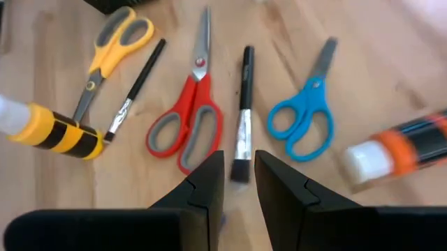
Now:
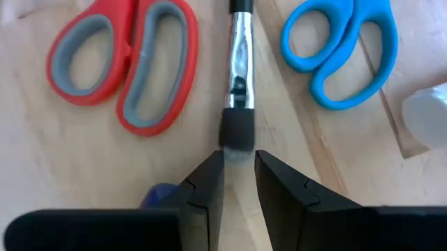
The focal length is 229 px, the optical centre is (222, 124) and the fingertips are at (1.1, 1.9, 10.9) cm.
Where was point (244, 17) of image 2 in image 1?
[245, 111]
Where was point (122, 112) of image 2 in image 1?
[180, 161]
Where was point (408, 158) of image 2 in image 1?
[353, 194]
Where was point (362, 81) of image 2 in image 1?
[318, 144]
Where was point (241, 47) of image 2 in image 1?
[244, 127]
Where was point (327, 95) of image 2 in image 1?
[295, 153]
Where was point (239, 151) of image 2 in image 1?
[243, 184]
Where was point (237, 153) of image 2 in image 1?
[242, 185]
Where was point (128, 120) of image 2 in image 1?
[183, 165]
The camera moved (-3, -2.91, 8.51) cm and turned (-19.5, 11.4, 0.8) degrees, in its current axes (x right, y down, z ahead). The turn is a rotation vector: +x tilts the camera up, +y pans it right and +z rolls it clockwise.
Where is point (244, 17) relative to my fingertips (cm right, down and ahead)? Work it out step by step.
In image 1: (245, 111)
Lens distortion: small
With the camera's turn undone = (245, 111) rotated by (19.5, -11.4, -0.8) degrees = (198, 28)
Disparity in x = 198 - 244 = -46 px
Pixels from centre = 198 - 222 = -24 px
Depth = (focal length · move right - pixels from centre · move ahead) / disparity = (229 · (-3) - (-24) · 8.51) / (-46) = (-687 - (-204.24)) / (-46) = -482.76 / (-46) = 10.5 cm
Right of the camera = (x - centre x) · depth / focal length = (244 - 222) · 10.5 / 229 = 1.0 cm
Down from the camera = (y - centre y) · depth / focal length = (17 - 124) · 10.5 / 229 = -4.9 cm
From the fingertips = (right, down, depth) - fingertips = (1.0, -4.9, 10.5) - (1.1, 1.9, 10.9) = (-0.1, -6.8, -0.4) cm
Would closing now pinch that exact spot? no
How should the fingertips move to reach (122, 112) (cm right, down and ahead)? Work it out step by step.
In image 1: (180, 161)
Lens distortion: small
With the camera's turn undone = (180, 161) rotated by (19.5, -11.4, -0.8) degrees = (130, 83)
Disparity in y = 83 - 112 = -29 px
Pixels from centre = 83 - 124 = -41 px
Depth = (focal length · move down - pixels from centre · move ahead) / disparity = (229 · (-2.91) - (-41) · 8.51) / (-29) = (-666.39 - (-348.91)) / (-29) = -317.48 / (-29) = 10.9 cm
Right of the camera = (x - centre x) · depth / focal length = (122 - 222) · 10.9 / 229 = -4.8 cm
Down from the camera = (y - centre y) · depth / focal length = (112 - 124) · 10.9 / 229 = -0.6 cm
From the fingertips = (right, down, depth) - fingertips = (-4.8, -0.6, 10.9) - (1.1, 1.9, 10.9) = (-5.9, -2.5, 0.0) cm
Would closing now pinch that exact spot? no
